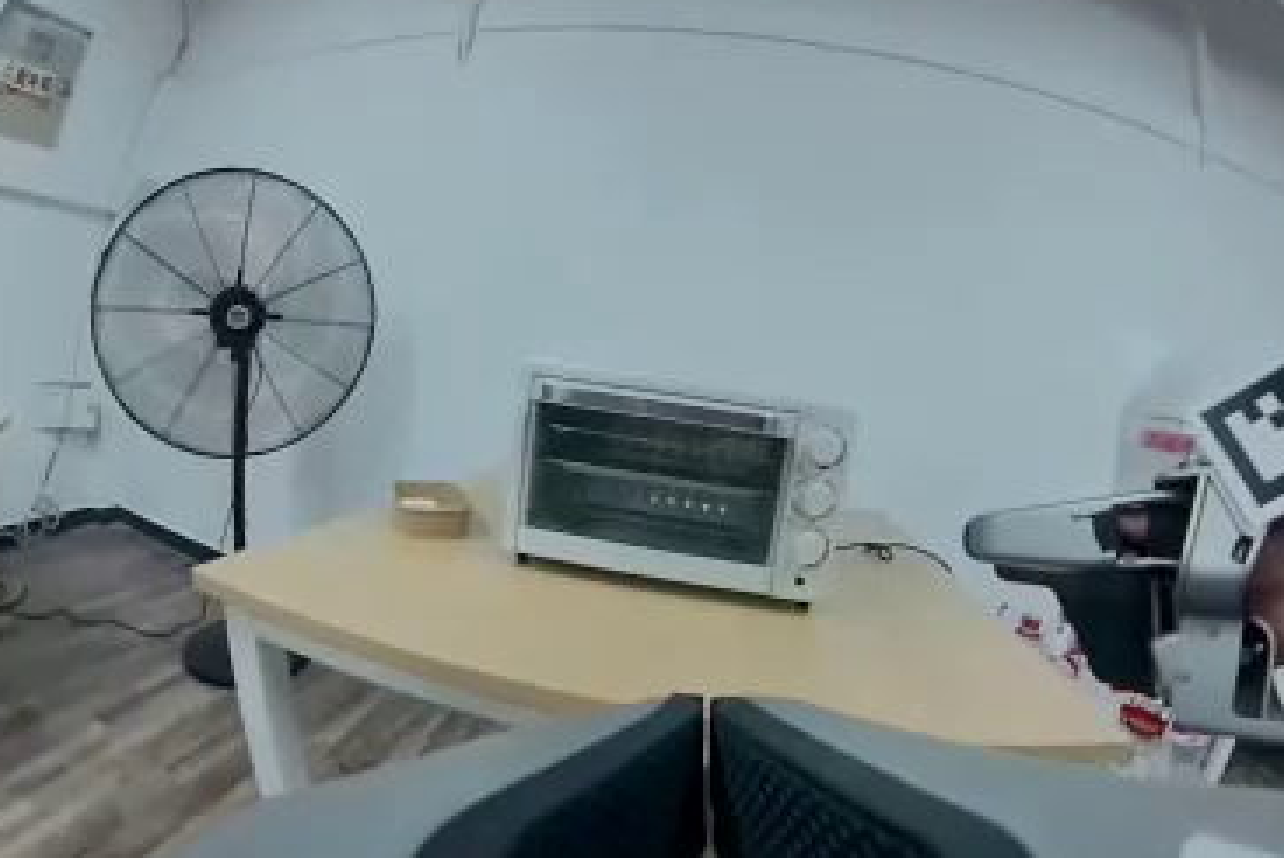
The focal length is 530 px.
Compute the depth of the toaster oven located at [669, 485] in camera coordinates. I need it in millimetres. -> about 680 mm
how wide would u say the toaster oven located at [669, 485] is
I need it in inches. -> about 9.4 in
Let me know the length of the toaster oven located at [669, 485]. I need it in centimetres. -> about 41.0 cm
